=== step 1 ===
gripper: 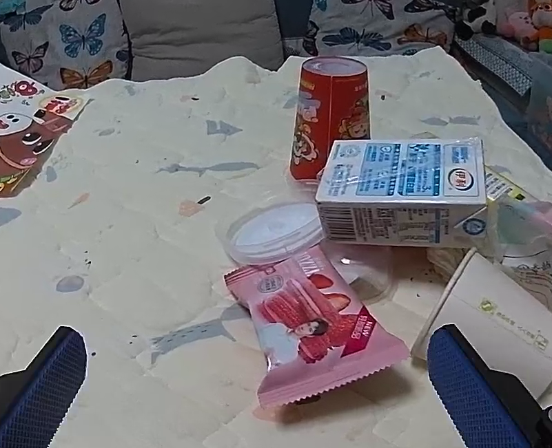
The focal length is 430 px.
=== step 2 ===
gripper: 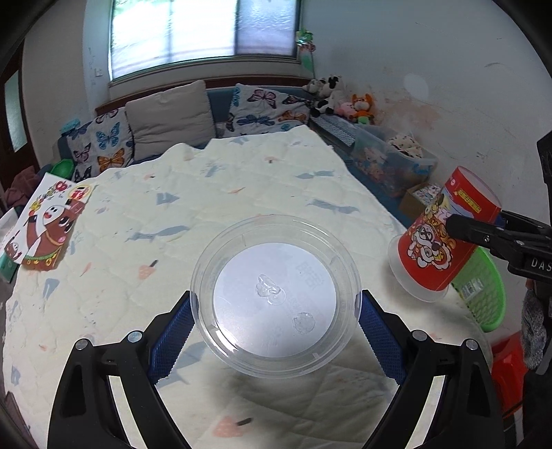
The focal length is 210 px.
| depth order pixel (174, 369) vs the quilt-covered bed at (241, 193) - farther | the quilt-covered bed at (241, 193) |
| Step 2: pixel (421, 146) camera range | 90.1 centimetres |
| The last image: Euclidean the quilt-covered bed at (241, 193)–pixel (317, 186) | 14.2 centimetres |
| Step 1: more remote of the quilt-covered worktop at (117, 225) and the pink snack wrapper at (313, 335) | the quilt-covered worktop |
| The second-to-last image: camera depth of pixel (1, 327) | 26.9 centimetres |
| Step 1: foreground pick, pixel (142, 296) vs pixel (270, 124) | pixel (142, 296) |
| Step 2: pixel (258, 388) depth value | 15.6 centimetres |
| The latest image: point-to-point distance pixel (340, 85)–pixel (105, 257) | 170.9 centimetres |
